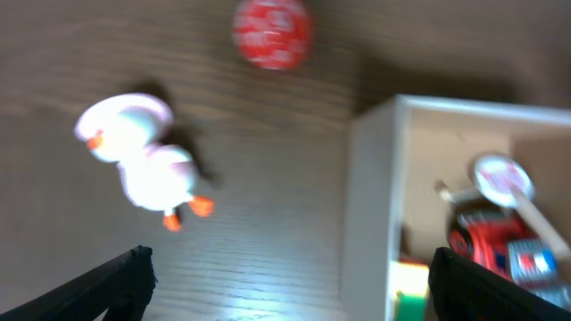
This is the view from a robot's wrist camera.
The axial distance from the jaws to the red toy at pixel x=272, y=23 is 179 mm.
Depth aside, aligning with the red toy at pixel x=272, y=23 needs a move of 12 mm to the left and 70 mm up.
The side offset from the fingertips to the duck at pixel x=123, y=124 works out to 126 mm to the left.
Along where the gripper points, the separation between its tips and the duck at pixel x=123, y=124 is 141 mm.
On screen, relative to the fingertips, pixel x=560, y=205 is higher.
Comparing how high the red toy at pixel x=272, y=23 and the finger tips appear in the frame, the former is higher.
